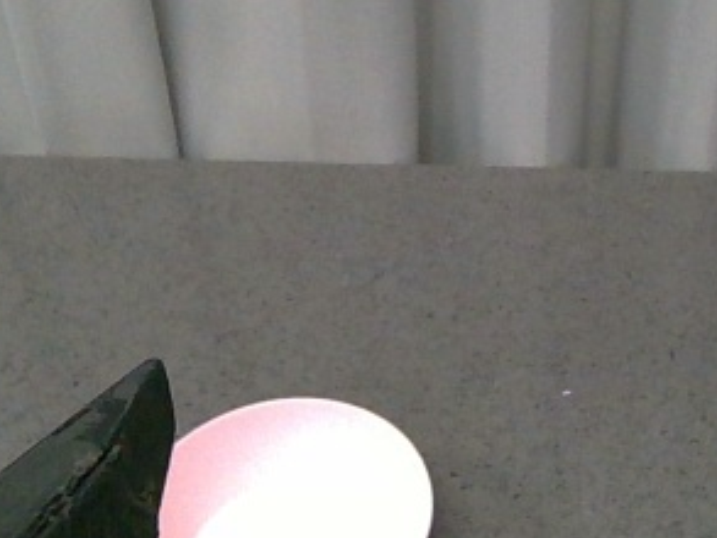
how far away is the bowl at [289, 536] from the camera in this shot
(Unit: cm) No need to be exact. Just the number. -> 45
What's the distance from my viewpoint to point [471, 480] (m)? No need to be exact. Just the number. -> 0.47
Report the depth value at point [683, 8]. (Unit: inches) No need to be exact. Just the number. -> 25
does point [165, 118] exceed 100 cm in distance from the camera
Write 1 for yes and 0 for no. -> 0
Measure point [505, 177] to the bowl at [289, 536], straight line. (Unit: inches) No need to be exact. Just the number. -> 13
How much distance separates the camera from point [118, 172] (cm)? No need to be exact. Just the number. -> 72
